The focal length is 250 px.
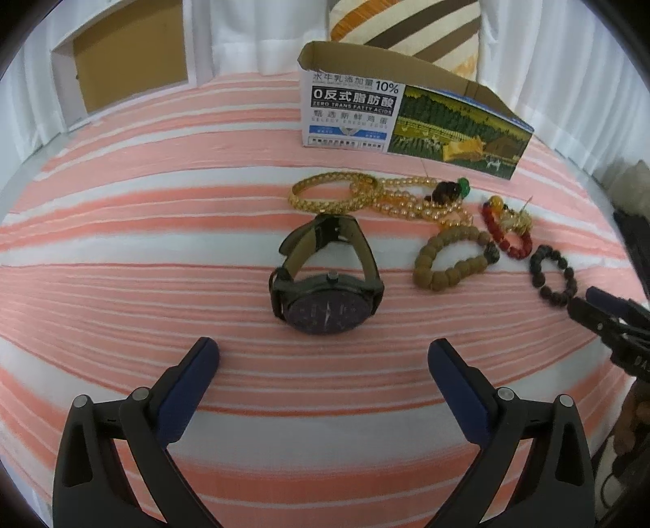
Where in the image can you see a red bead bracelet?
(507, 238)

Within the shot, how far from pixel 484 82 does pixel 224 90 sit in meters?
0.641

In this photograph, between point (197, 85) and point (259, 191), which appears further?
point (197, 85)

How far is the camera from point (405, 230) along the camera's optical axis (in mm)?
170

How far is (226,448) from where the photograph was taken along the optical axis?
0.275 ft

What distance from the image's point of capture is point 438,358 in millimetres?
97

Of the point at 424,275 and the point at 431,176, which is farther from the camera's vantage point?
the point at 431,176

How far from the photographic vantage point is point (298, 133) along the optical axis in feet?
0.802

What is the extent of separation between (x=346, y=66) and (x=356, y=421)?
427 mm

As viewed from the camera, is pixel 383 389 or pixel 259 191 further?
pixel 259 191

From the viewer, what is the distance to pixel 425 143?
0.220 m

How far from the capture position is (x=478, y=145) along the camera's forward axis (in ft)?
0.701

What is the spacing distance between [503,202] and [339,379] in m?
0.226

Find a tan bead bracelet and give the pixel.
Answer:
(451, 258)

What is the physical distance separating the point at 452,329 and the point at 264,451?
0.384ft

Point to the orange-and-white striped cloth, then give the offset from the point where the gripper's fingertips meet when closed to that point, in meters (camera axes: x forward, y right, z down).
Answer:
(142, 264), offset (0.003, -0.118, -0.038)

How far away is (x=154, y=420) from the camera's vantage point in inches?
2.09

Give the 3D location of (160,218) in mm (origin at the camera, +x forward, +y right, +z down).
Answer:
(158, -122, -38)

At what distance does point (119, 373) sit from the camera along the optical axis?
0.304 feet

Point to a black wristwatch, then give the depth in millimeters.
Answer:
(327, 280), 98 millimeters

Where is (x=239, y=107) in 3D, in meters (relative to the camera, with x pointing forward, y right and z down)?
(0.293, -0.121, -0.233)

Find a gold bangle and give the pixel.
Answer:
(331, 198)
